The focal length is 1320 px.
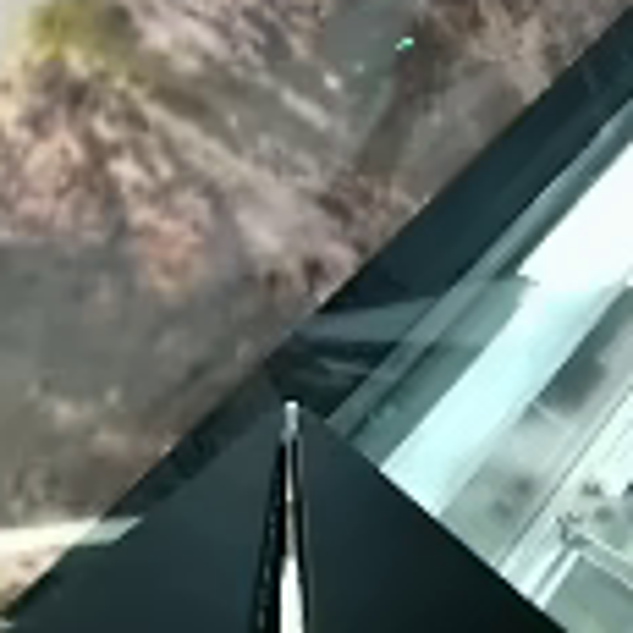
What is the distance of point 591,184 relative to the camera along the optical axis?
0.69 m

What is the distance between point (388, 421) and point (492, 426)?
6.1cm

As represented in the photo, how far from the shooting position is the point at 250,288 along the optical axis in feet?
1.67

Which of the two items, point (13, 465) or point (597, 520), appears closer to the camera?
point (13, 465)

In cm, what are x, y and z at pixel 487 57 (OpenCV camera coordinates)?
(7.7, -11.8, 59.8)

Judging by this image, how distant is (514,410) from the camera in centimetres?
63.9

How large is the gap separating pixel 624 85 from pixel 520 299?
159mm

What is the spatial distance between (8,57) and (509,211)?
0.31 meters

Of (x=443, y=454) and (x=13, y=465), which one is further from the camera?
(x=443, y=454)

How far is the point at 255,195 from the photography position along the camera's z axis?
50.4 centimetres

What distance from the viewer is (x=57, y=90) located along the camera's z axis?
0.44 metres

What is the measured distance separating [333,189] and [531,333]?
0.16 metres

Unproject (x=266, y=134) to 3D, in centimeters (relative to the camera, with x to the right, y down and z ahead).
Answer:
(-1.9, -7.0, 50.6)

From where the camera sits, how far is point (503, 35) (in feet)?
1.99

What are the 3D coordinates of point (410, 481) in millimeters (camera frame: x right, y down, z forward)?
(41, 72, 585)

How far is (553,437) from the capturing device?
0.67m

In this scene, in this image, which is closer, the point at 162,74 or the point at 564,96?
the point at 162,74

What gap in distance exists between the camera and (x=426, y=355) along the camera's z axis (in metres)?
0.62

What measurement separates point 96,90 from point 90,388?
10.2cm

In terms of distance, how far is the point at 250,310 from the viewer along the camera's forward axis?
0.51m

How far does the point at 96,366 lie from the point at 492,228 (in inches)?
10.21
